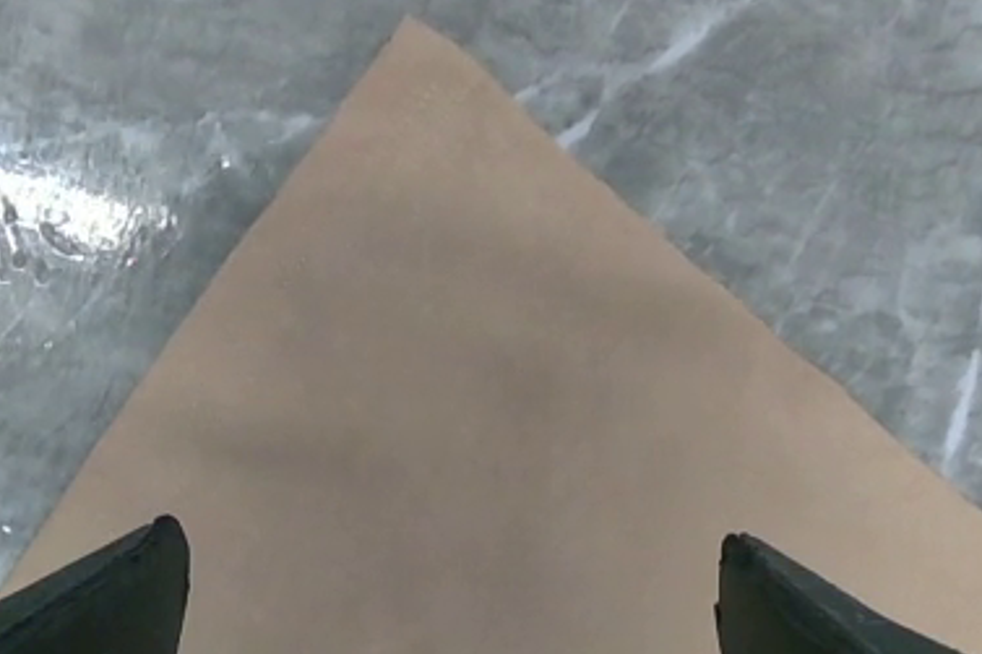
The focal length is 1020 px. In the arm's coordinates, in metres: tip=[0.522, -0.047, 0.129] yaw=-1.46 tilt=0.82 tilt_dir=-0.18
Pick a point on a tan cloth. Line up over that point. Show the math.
Tan cloth: pixel (459, 426)
Spot straight below the gripper: (338, 458)
Error right in the image ≈ 0.030 m
Error up in the image ≈ 0.008 m
Image right, in the arm's axes = (cos(yaw), sin(yaw)) = (cos(-1.46), sin(-1.46)) = (0.111, -0.994)
Image up, in the arm's axes = (-sin(yaw), cos(yaw)) = (0.994, 0.111)
Move = error right × image right + error up × image up = 0.030 × (0.111, -0.994) + 0.008 × (0.994, 0.111) = (0.011, -0.029) m
Target = tip + move = (0.522, -0.047) + (0.011, -0.029) = (0.533, -0.076) m
Length of the move = √(0.011² + (-0.029)²) = 0.031 m
Lined up already (within 0.02 m)? 0.031 ≥ 0.02, so no
